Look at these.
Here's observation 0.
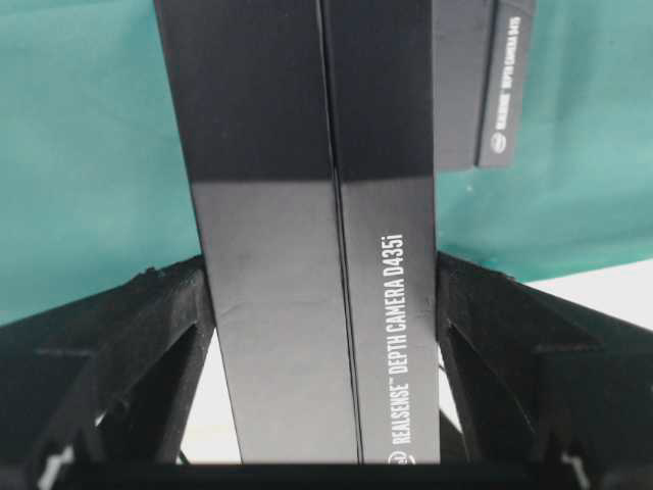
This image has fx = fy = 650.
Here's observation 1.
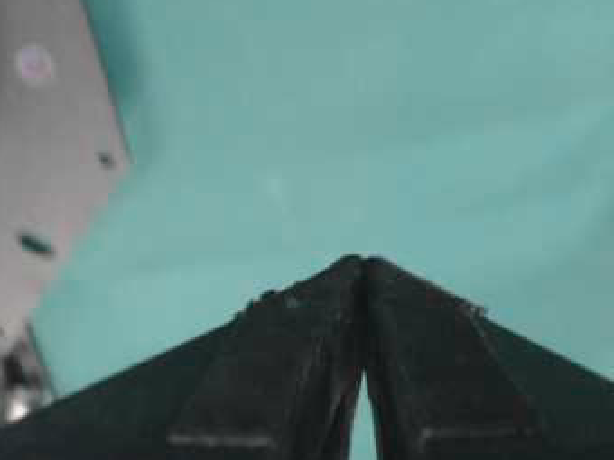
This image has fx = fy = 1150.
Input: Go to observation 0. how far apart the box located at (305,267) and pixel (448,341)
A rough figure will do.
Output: Approximately 4 centimetres
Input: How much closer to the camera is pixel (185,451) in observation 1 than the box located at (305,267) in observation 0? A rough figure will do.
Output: 6 centimetres
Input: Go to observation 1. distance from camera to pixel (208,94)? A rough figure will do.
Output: Approximately 39 centimetres
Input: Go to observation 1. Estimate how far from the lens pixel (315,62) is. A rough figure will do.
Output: Approximately 38 centimetres
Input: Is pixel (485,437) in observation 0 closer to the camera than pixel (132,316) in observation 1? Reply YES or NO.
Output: YES
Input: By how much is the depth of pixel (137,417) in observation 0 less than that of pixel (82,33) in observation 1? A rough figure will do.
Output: 23 centimetres
